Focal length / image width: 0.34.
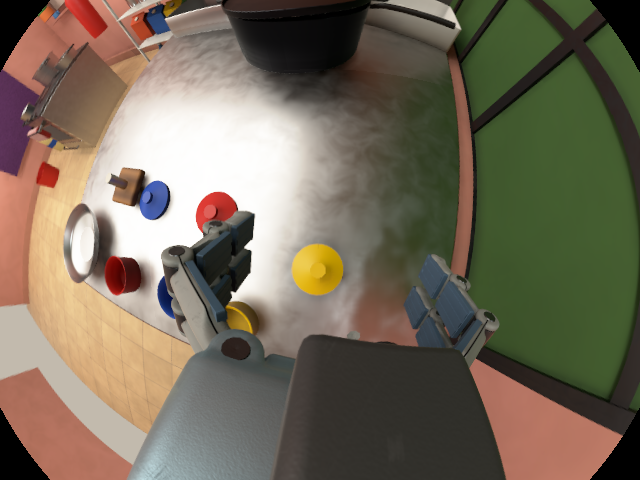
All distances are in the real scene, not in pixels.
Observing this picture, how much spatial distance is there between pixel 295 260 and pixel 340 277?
91 mm

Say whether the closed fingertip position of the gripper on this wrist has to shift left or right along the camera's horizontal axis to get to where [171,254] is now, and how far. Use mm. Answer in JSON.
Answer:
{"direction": "left", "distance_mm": 72}

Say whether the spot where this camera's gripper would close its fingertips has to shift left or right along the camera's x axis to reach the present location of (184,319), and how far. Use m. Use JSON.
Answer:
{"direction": "left", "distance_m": 0.077}

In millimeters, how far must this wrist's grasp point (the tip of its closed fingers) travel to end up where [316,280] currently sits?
253

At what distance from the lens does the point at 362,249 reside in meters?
0.428

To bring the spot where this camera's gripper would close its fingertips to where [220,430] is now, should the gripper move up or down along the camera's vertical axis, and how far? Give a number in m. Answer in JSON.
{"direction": "down", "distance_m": 0.019}

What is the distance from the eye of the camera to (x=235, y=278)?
0.417 ft

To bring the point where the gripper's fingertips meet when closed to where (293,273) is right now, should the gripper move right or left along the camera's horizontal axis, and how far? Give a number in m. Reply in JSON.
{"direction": "left", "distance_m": 0.062}

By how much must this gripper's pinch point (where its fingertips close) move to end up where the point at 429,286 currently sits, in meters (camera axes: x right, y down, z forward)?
(0.059, 0.013, -0.022)

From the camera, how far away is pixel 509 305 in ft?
0.986

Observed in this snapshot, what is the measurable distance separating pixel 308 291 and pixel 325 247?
0.090 meters

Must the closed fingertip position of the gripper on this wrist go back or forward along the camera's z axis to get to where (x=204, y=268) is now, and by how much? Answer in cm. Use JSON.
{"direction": "back", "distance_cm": 6.3}

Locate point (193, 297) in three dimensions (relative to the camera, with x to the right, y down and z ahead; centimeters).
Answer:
(-4.3, 1.9, 6.3)

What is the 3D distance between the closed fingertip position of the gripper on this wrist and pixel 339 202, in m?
0.301

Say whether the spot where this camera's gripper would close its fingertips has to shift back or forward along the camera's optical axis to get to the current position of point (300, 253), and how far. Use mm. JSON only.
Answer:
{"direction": "forward", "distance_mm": 261}

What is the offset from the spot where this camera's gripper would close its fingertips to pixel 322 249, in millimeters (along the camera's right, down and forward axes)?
(-7, 1, 261)

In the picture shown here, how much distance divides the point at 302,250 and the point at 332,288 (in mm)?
92

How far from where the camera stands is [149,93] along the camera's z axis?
1.470 feet

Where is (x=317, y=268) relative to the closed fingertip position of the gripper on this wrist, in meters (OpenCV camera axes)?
(-0.016, 0.034, 0.235)

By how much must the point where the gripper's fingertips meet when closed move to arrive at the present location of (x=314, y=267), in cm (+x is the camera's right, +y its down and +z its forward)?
(-2.2, 3.2, 23.5)
